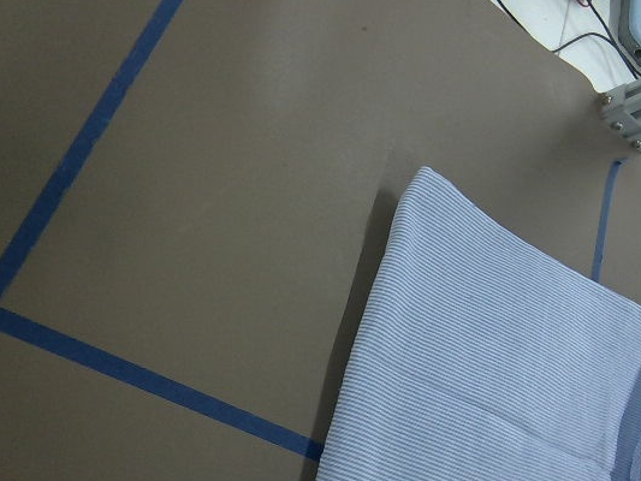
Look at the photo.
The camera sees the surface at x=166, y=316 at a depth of 29.0 centimetres.
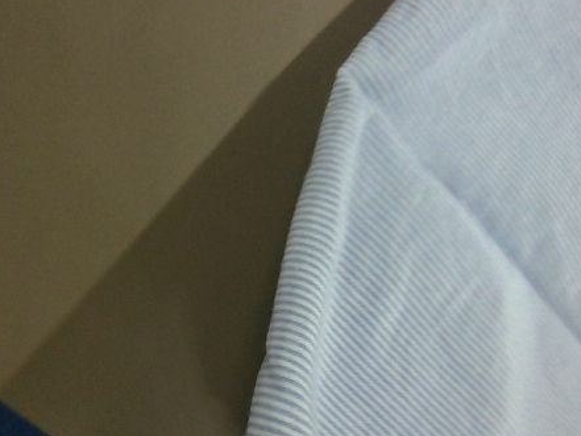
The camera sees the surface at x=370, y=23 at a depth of 22.7 centimetres.
